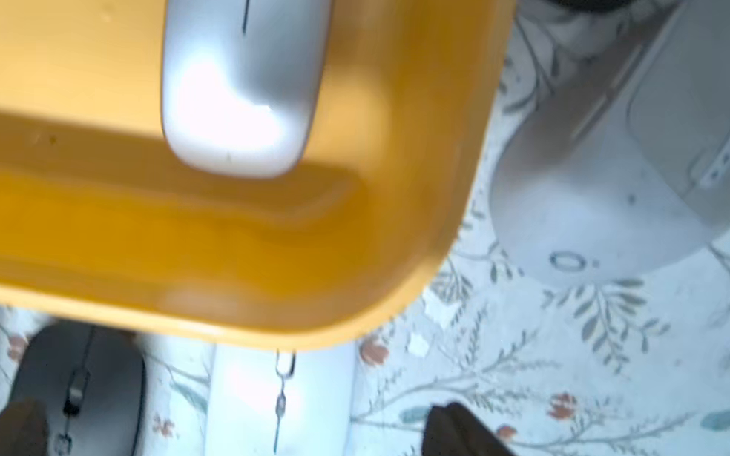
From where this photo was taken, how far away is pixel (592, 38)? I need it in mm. 207 millimeters.
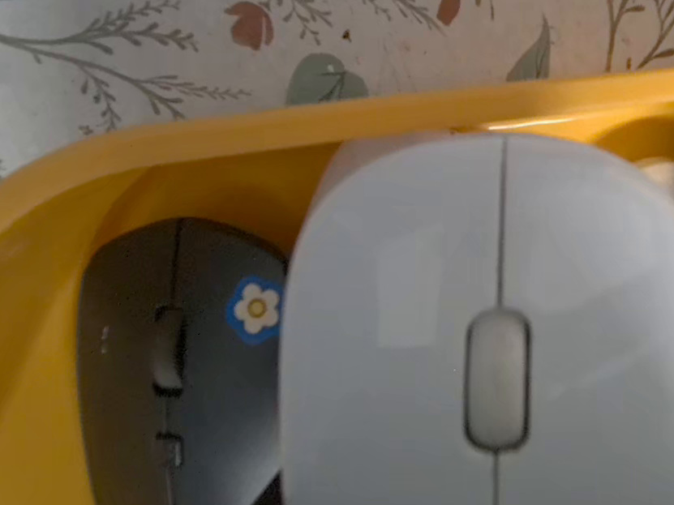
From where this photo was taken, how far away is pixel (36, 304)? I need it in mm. 136 millimeters.
